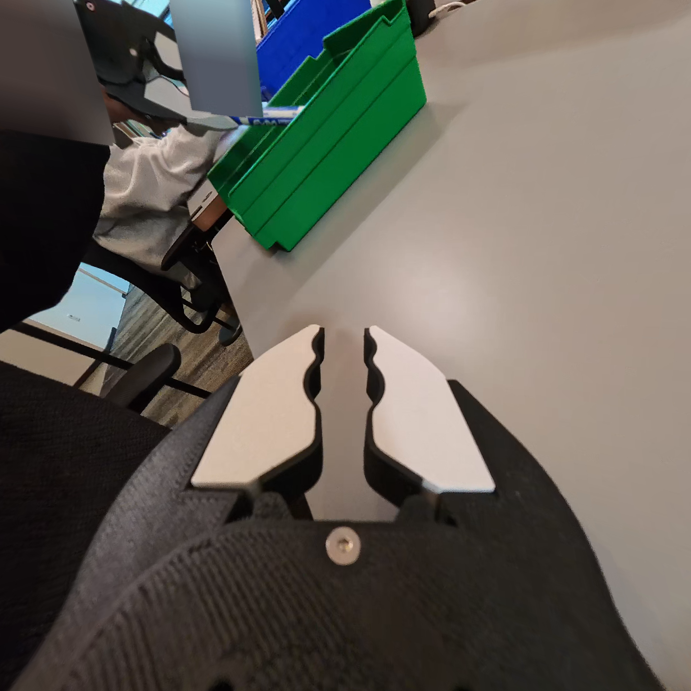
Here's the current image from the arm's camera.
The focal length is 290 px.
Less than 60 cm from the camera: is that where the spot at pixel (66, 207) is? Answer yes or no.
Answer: yes
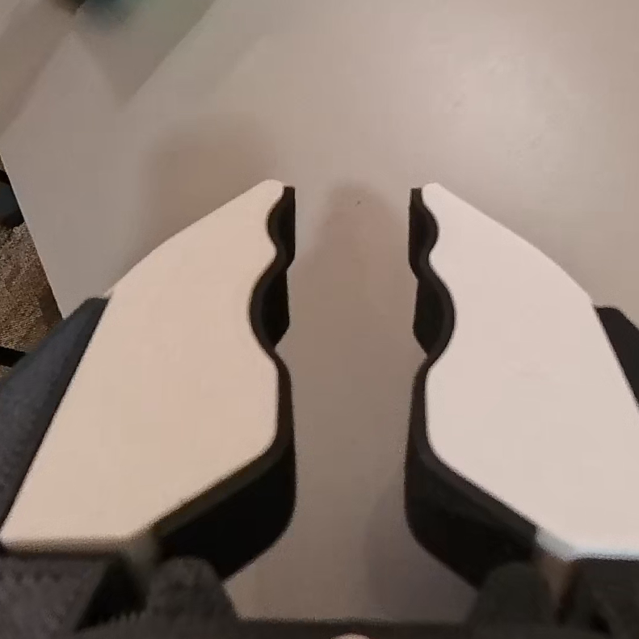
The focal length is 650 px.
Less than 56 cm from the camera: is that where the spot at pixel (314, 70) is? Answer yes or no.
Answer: yes
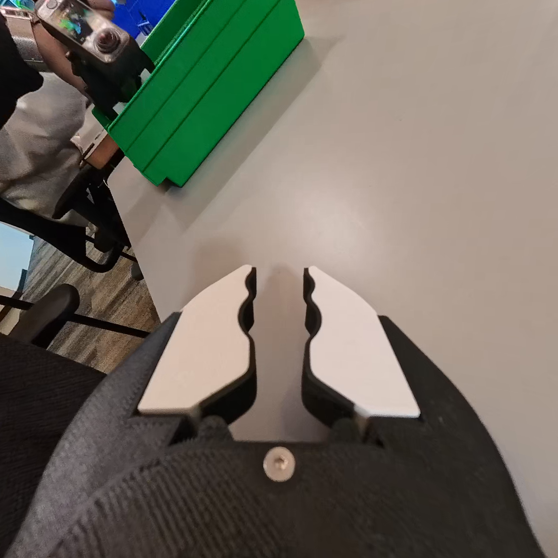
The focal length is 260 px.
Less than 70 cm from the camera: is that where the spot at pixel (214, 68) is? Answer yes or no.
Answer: yes
